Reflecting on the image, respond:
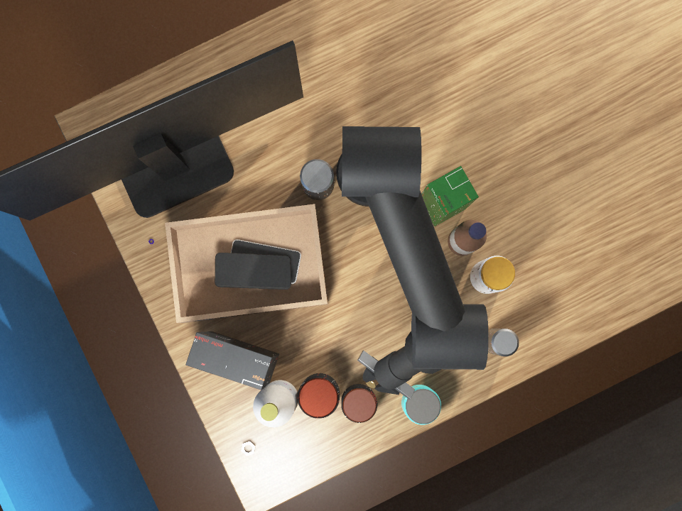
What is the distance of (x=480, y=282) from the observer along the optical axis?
1.86m

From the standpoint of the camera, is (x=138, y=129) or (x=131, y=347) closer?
(x=138, y=129)

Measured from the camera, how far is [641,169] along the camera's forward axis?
2001 mm

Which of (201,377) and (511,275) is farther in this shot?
(201,377)

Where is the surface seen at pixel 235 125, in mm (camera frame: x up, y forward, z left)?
(258, 1912, 209)

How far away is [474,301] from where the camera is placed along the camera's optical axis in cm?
198.2

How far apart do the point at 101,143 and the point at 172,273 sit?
36.7cm

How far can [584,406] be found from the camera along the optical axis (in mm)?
2543

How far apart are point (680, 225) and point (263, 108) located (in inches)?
34.88

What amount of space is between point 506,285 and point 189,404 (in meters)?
1.13

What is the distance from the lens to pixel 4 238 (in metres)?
2.44

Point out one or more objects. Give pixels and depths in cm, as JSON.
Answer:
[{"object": "bottle", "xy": [467, 238], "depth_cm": 181.2}, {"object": "jar", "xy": [359, 403], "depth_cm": 186.8}]

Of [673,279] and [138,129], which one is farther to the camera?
[673,279]

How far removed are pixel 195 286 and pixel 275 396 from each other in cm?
35.2

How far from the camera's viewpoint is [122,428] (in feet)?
8.58

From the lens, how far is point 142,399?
8.600 feet

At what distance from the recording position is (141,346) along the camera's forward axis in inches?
103.59

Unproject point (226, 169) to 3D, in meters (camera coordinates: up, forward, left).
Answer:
(0.178, 1.991, 0.235)
